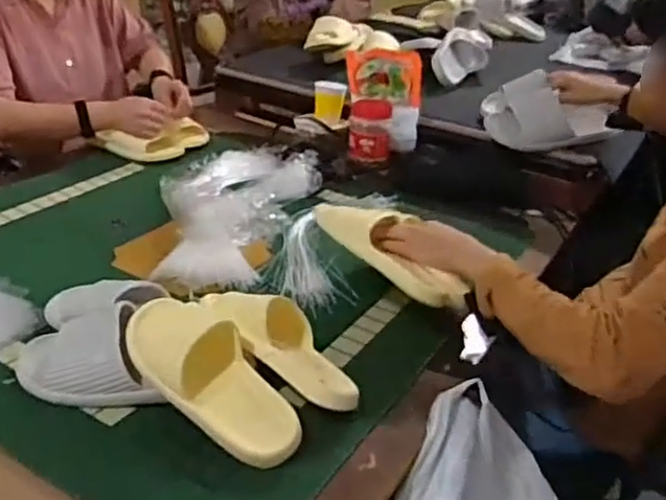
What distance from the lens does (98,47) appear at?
1.73 meters

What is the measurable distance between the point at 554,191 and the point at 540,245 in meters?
0.13

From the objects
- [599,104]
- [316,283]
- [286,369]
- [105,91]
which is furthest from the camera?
[105,91]

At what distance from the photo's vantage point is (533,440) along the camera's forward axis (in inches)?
42.73

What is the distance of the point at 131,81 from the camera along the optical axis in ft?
6.00

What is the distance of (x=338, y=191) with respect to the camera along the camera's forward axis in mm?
1397

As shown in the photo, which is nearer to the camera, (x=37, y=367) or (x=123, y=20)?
(x=37, y=367)

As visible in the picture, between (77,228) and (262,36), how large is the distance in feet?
4.01

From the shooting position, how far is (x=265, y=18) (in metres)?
2.23

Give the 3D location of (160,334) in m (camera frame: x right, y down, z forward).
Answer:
(-0.204, 0.099, 0.788)

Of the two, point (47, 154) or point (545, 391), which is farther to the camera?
point (47, 154)

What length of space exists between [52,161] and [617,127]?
4.245ft

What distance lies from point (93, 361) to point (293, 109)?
3.869 ft

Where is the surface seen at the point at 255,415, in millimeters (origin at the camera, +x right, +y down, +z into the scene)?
(-86, 185, 745)

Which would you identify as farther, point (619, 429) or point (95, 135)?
point (95, 135)

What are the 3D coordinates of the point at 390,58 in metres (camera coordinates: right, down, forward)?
(0.129, -0.429, 1.494)

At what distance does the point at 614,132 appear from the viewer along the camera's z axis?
4.835 feet

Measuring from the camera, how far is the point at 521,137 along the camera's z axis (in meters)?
1.40

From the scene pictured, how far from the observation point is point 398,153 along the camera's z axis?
5.077 feet

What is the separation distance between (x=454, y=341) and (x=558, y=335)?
0.20 metres

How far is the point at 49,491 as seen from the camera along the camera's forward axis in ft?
2.22

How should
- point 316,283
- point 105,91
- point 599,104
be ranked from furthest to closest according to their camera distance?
point 105,91 → point 599,104 → point 316,283

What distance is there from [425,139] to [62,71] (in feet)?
2.86
